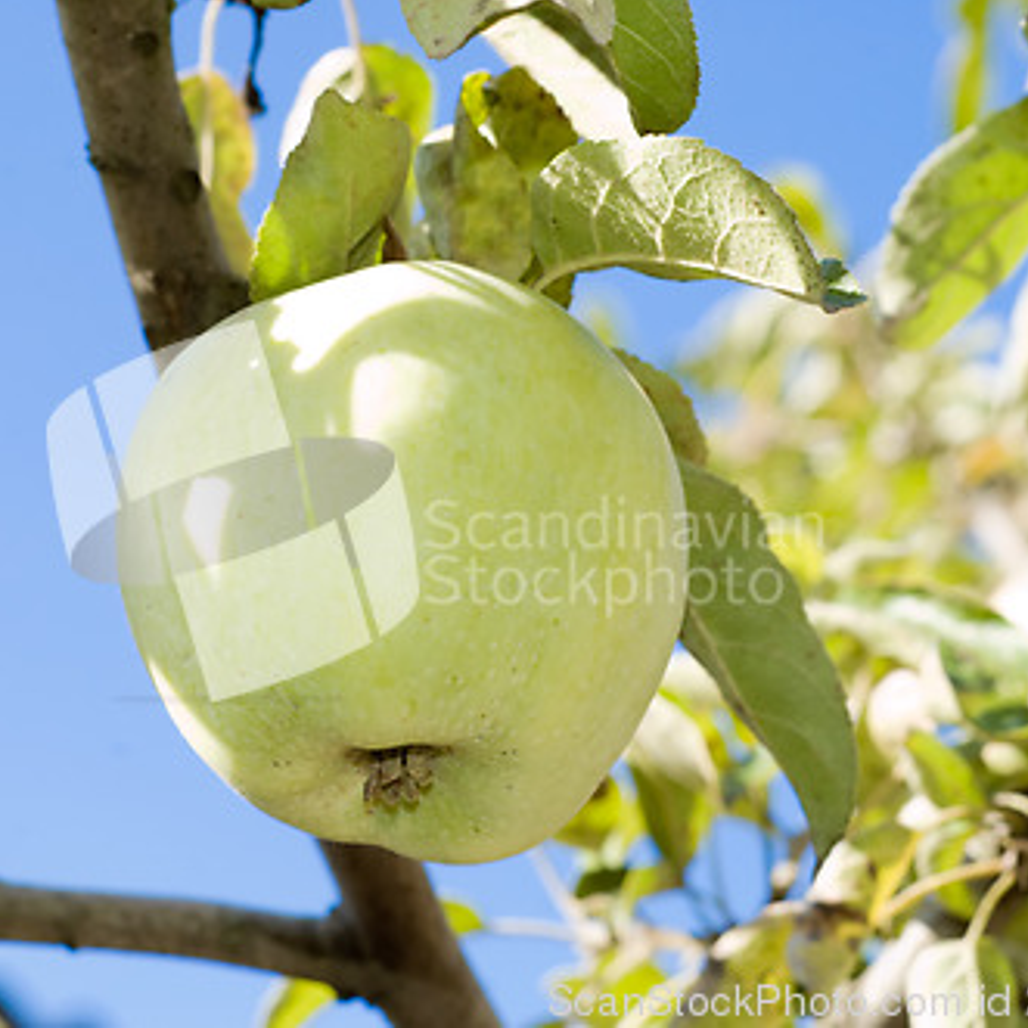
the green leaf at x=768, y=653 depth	37 cm.
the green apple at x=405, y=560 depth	31 cm.
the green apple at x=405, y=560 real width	7 cm.
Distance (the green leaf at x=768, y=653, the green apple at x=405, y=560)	8 cm.
